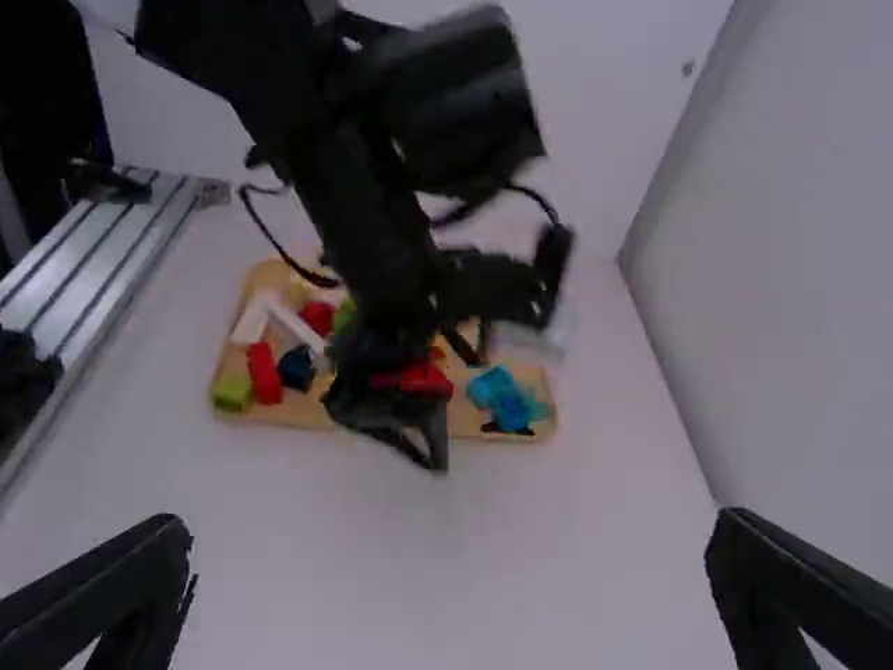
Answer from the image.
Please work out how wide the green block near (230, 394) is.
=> 4 cm
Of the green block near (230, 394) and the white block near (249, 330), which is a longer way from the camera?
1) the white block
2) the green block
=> 1
